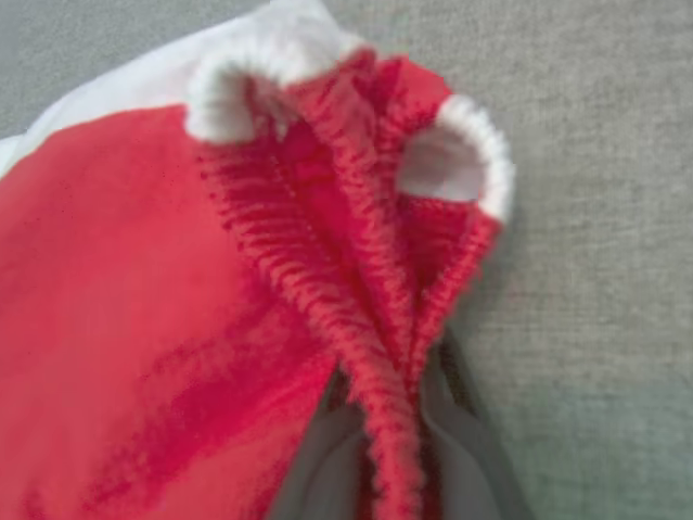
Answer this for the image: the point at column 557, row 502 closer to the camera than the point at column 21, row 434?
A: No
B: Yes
B
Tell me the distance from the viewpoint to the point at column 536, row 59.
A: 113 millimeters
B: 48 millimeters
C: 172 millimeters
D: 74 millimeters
A
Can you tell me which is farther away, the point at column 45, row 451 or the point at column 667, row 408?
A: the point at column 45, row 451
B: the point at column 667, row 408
A
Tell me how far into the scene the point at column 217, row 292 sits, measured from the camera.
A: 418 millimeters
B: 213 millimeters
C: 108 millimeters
C
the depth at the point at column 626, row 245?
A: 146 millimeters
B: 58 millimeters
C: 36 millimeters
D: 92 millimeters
D
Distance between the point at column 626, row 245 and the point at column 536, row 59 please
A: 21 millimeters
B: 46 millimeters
B
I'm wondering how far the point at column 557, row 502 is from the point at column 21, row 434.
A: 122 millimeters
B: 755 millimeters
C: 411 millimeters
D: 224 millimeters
A
